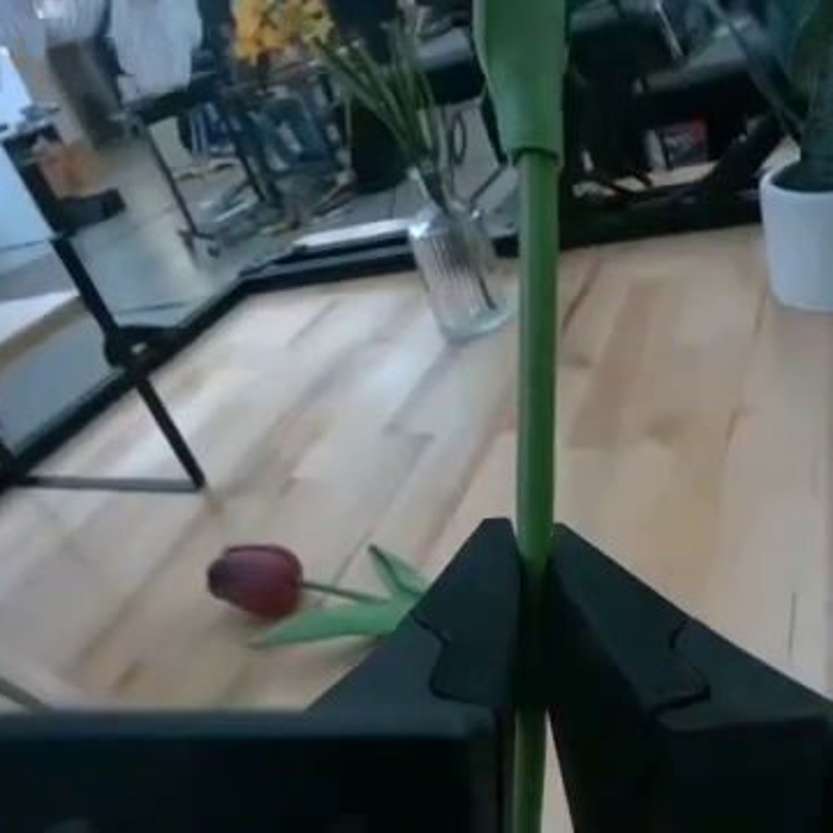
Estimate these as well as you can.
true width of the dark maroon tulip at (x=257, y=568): 0.05 metres.
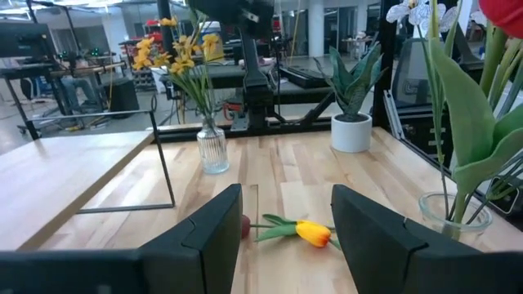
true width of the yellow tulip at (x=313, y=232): 0.03 metres.
